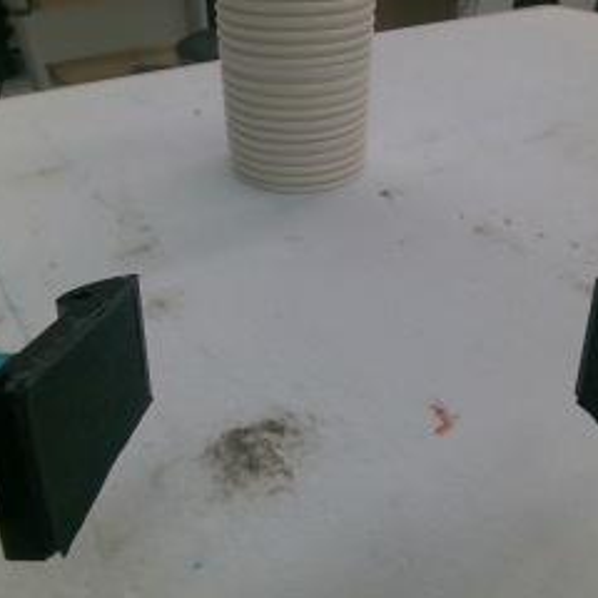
How far should the jaws open to grab the dark stain at column 250, row 457 in inches? Answer in JSON. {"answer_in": 1.1}
Measure how far the dark stain at column 250, row 457 and the small orange scrap at column 439, row 412 are from each other. Answer in inches. Answer in JSON. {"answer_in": 2.3}
